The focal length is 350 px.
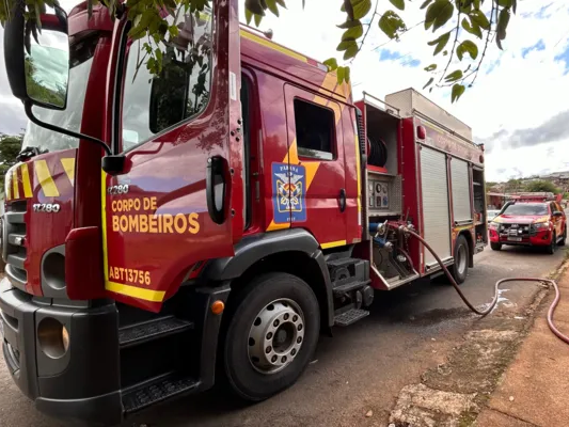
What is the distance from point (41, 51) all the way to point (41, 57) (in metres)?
0.03

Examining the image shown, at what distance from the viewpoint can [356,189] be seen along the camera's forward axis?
144 inches

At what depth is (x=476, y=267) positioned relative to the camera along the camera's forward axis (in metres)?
7.91

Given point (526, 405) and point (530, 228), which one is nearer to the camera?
point (526, 405)

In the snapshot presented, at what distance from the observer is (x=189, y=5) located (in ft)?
5.41

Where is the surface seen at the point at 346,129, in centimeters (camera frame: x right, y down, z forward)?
(66, -87, 356)

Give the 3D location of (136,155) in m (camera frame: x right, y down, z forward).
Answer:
(-0.88, -0.35, 2.23)

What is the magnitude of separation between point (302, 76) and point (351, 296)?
7.34 ft

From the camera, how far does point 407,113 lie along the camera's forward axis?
4759mm

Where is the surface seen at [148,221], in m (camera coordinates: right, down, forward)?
(-0.76, 0.05, 2.09)

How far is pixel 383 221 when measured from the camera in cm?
464

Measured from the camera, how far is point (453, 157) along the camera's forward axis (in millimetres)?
5867

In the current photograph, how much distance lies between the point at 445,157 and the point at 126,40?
488 cm

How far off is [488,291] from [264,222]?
4.92 metres

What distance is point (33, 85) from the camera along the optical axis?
1.90 metres

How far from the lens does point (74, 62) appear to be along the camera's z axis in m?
2.52

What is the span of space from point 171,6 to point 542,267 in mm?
9179

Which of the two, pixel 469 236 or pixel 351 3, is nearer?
pixel 351 3

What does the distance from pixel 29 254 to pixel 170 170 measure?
3.81ft

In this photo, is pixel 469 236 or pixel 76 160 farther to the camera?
pixel 469 236

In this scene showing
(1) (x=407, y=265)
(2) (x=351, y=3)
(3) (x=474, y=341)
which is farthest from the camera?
(1) (x=407, y=265)

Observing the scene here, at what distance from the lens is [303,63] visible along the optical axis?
3200 millimetres

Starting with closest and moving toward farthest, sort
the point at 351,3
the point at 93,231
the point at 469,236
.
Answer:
the point at 351,3
the point at 93,231
the point at 469,236
